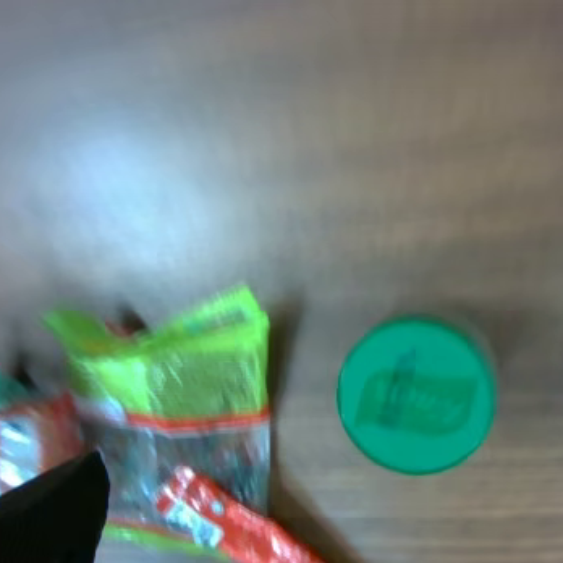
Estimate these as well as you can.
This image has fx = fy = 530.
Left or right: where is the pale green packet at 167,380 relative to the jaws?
left
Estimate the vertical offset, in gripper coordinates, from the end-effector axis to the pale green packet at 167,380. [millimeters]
95 millimeters down
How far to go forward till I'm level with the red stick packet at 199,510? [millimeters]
144 millimeters
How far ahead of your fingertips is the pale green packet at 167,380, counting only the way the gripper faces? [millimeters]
171 millimeters
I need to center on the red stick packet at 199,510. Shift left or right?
left
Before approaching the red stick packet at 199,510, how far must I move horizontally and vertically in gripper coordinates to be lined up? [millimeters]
91 millimeters left and 165 millimeters down
